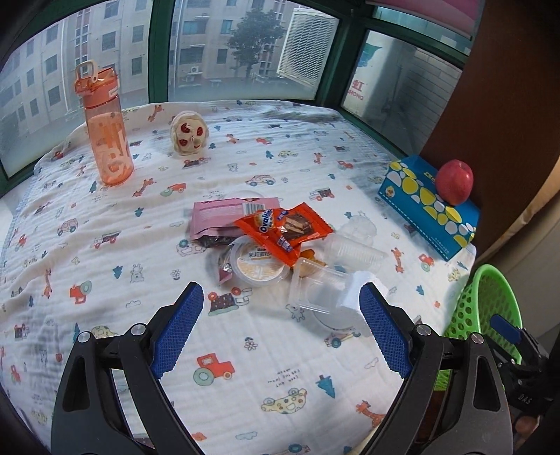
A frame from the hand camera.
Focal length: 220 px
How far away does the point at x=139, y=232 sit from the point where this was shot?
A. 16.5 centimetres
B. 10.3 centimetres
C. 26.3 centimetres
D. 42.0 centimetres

C. 26.3 centimetres

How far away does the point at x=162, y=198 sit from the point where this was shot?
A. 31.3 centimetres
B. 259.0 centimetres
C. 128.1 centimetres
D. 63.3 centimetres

A. 31.3 centimetres

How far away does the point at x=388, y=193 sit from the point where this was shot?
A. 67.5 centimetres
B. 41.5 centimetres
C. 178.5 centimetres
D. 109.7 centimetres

B. 41.5 centimetres

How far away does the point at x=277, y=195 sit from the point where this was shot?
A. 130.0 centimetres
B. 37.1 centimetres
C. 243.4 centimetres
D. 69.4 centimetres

B. 37.1 centimetres

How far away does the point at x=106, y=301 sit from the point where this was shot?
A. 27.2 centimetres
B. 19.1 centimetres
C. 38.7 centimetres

B. 19.1 centimetres

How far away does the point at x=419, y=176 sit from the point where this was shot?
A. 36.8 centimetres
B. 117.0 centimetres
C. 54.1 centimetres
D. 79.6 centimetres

A. 36.8 centimetres

